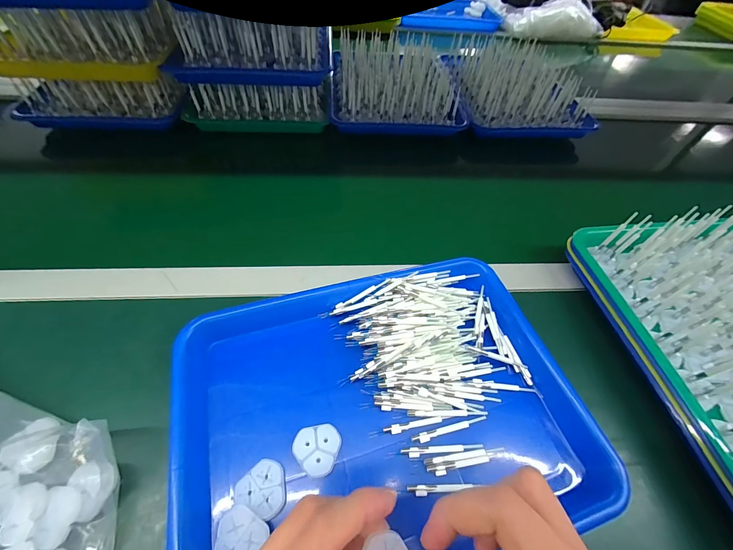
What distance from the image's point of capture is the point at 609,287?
0.335m

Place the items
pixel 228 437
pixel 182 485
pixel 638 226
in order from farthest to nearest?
pixel 638 226 → pixel 228 437 → pixel 182 485

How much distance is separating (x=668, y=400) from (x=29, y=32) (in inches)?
33.44

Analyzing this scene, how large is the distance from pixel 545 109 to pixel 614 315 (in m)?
0.419

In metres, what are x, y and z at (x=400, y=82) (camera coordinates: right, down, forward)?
(0.068, -0.380, 0.622)

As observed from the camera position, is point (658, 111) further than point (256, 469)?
Yes

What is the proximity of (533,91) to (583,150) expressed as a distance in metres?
0.977

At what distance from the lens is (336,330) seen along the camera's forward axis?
1.042 ft

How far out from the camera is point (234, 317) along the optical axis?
0.308 meters

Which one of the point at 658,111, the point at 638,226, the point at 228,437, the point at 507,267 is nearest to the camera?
the point at 228,437

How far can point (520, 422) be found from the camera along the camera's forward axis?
28.1cm

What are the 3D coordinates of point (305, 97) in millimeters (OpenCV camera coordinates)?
(-101, -293, 519)

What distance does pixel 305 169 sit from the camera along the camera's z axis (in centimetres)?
77.3

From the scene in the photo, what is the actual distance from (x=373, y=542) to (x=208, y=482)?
0.148 metres

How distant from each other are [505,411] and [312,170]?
26.41 inches

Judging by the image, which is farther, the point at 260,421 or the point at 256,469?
the point at 260,421

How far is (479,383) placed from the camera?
29.0 cm

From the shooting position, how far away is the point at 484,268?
0.353 m

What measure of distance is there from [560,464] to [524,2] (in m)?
1.107

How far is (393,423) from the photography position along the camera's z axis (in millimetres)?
271

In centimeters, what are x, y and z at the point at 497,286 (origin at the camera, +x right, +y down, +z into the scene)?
(14.4, 1.2, 34.7)

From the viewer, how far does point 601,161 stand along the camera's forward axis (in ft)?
4.322

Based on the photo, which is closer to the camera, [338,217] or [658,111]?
[338,217]
